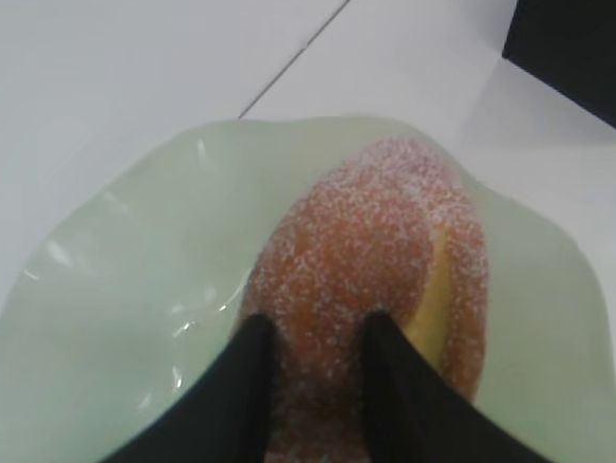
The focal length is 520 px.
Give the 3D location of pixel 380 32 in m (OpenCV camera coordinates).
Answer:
(0.036, -0.099, 0.257)

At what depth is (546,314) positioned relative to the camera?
0.213 metres

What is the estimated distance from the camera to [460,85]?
0.243 m

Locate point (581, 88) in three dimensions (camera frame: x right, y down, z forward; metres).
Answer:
(0.112, -0.059, 0.213)

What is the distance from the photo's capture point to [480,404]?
0.209m

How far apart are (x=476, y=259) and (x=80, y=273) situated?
0.500ft

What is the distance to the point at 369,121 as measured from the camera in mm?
248

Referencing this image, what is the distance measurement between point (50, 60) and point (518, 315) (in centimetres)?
27.5

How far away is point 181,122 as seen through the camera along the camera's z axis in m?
0.267

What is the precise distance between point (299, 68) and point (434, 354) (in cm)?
17.8

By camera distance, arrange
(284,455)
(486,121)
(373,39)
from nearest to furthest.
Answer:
(284,455), (486,121), (373,39)

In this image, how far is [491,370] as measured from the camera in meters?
0.212

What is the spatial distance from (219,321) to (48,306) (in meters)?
0.068

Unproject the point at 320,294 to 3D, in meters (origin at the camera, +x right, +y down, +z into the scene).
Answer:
(0.003, 0.014, 0.114)

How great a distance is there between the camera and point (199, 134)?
213mm

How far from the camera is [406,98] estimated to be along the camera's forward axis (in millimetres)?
247

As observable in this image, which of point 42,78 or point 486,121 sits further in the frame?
point 42,78

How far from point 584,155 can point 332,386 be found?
0.171 metres

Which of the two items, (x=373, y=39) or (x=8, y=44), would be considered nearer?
(x=373, y=39)

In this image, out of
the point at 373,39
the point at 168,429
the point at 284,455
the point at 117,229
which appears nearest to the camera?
the point at 168,429

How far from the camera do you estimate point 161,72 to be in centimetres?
27.6

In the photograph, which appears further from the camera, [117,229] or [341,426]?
[117,229]
